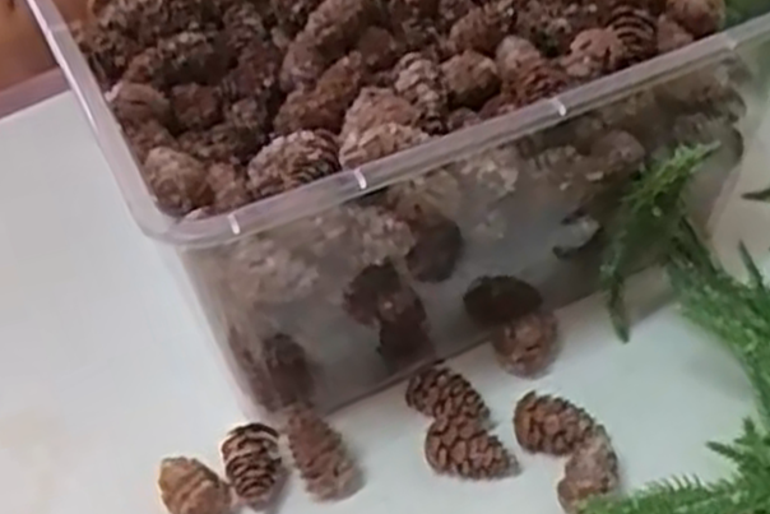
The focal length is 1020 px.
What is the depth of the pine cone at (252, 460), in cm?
41.3
